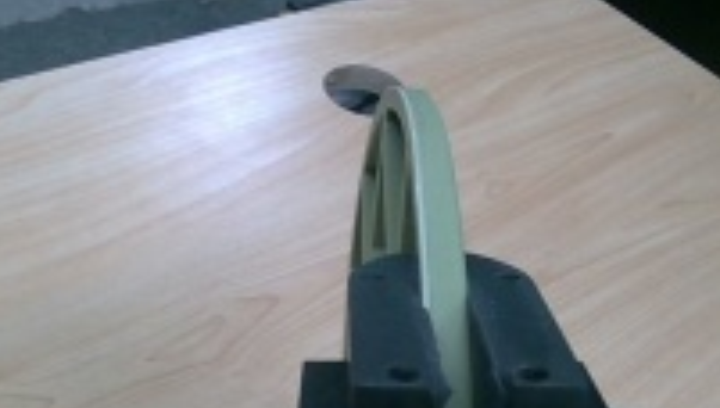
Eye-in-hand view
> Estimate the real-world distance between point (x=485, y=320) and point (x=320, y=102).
35.8 centimeters or so.
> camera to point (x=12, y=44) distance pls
Roughly 138.7 centimeters.
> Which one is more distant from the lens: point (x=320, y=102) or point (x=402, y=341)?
It's point (x=320, y=102).
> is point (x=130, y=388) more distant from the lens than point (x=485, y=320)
Yes.
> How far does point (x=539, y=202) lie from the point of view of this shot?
The depth is 41.4 centimeters.
